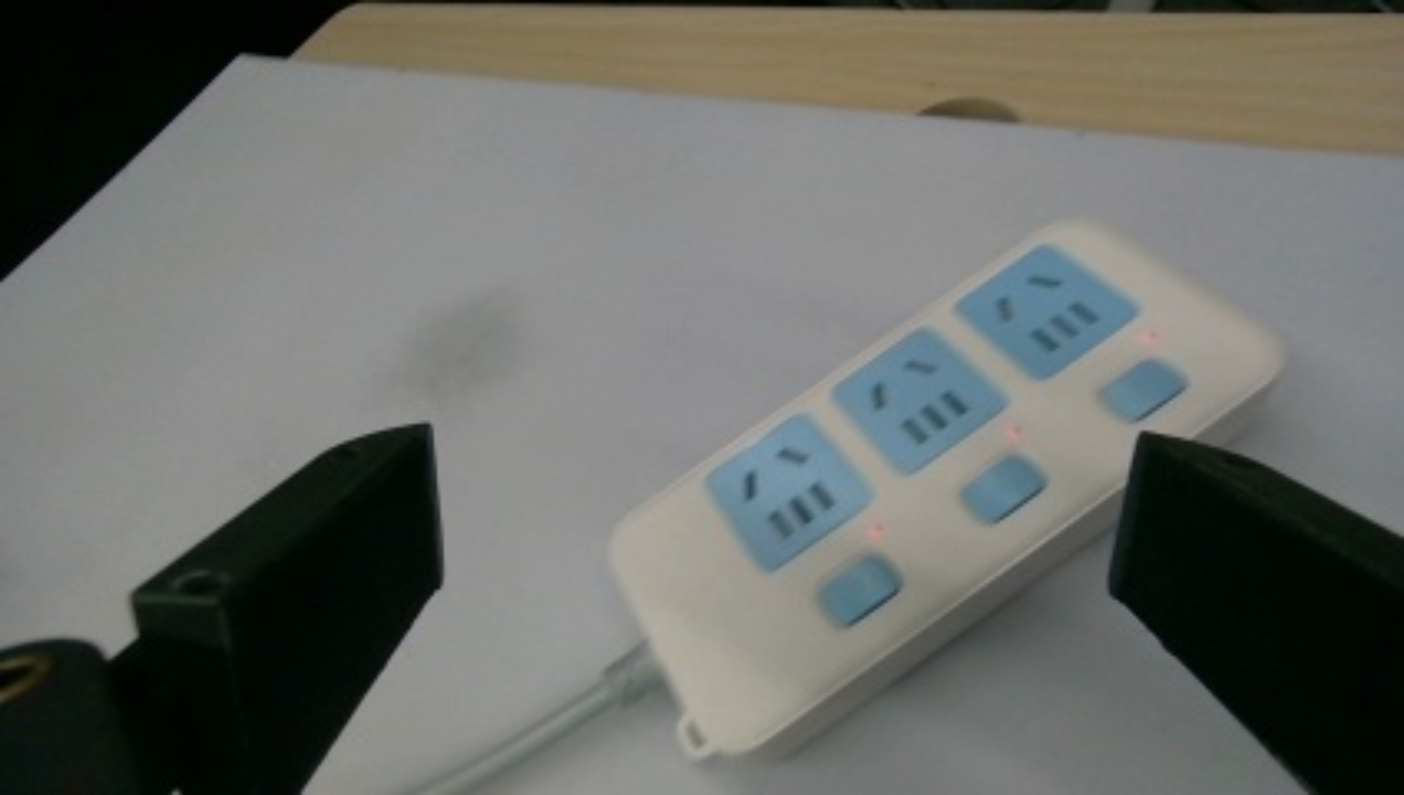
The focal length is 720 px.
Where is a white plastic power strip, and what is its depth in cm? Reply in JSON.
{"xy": [952, 488], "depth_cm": 17.3}
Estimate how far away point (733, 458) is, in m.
0.20
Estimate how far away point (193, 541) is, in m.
0.29
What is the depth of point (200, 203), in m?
0.46
